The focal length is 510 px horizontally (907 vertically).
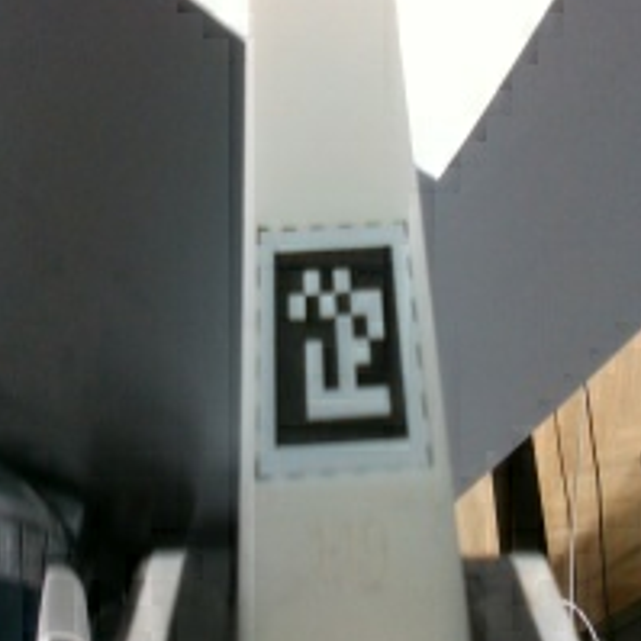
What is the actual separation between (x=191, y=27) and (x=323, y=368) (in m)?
0.15

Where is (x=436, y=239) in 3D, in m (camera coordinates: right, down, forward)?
(0.060, -0.023, 0.263)

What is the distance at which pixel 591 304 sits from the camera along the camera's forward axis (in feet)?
0.93

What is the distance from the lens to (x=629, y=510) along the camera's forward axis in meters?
1.98

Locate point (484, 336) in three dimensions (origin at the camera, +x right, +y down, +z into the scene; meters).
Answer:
(0.096, 0.005, 0.301)

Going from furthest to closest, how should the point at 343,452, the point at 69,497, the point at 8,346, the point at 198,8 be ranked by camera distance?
the point at 69,497, the point at 8,346, the point at 198,8, the point at 343,452

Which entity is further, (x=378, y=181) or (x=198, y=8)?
(x=198, y=8)

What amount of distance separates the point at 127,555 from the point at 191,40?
0.35 m

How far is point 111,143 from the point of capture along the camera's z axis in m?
0.24

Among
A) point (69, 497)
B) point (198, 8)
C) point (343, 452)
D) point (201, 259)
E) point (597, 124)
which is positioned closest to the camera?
point (343, 452)

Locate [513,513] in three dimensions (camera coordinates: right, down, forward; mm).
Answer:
(338, 190, 901)

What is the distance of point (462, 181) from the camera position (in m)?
0.24

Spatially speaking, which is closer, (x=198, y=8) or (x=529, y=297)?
(x=198, y=8)

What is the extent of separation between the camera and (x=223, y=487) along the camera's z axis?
408 millimetres

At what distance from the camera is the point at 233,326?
304mm

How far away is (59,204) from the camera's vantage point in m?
0.26

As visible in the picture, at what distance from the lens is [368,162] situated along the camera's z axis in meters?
0.10

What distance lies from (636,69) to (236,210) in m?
0.18

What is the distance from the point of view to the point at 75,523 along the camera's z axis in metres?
0.41

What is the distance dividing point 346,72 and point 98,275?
22.5cm

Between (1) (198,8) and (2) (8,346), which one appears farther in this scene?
(2) (8,346)

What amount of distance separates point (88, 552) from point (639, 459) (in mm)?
1891

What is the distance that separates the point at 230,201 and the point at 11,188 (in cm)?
11.0
